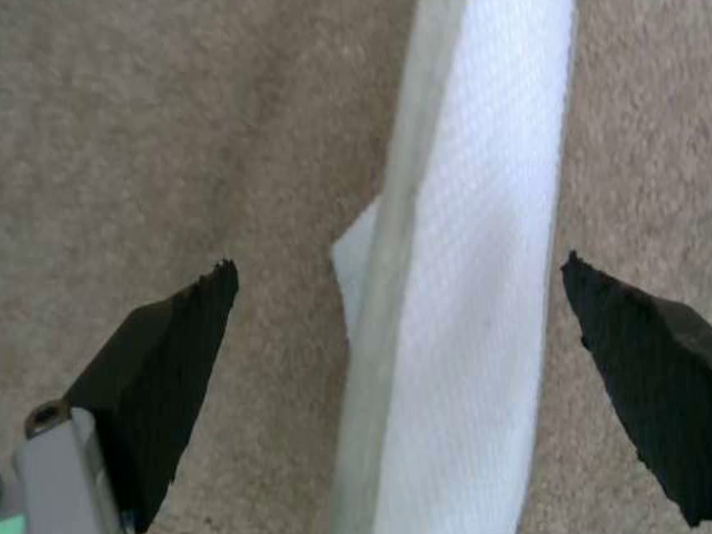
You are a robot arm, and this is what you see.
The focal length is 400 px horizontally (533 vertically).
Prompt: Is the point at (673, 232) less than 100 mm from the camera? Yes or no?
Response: No

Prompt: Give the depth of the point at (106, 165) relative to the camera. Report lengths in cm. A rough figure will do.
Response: The camera is 16 cm from the point at (106, 165).

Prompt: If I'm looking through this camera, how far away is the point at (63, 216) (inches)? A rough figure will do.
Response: About 6 in.

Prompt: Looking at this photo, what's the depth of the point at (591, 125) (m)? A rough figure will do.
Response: 0.16 m or so.

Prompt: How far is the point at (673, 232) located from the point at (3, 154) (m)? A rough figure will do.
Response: About 0.27 m, straight-line.

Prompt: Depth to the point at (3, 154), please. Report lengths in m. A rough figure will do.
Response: The depth is 0.16 m.

